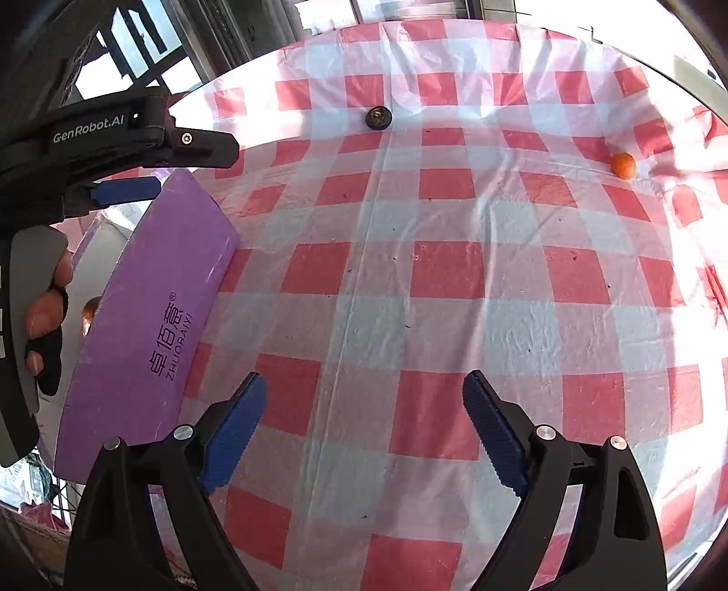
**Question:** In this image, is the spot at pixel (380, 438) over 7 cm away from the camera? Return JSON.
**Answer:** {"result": true}

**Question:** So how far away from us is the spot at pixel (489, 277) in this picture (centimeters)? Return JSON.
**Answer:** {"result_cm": 20.0}

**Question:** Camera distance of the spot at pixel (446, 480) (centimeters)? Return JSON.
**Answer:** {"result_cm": 13.9}

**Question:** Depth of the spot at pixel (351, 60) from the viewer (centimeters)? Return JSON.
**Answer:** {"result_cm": 28.9}

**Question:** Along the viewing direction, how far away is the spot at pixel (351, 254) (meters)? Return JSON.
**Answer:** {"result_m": 0.242}

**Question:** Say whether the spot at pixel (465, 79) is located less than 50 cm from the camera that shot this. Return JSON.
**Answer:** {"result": true}

